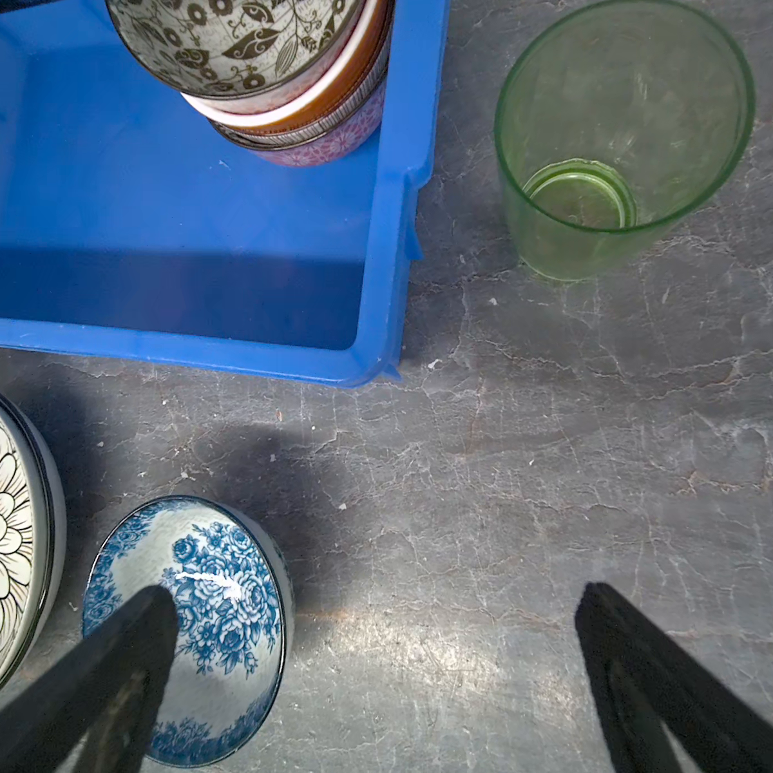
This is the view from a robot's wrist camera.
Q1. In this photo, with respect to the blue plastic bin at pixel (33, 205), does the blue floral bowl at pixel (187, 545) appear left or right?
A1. right

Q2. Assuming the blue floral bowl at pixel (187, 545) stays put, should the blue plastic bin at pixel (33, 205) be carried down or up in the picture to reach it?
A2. down

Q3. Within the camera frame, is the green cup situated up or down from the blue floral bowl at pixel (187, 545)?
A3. up

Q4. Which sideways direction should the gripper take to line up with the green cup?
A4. right

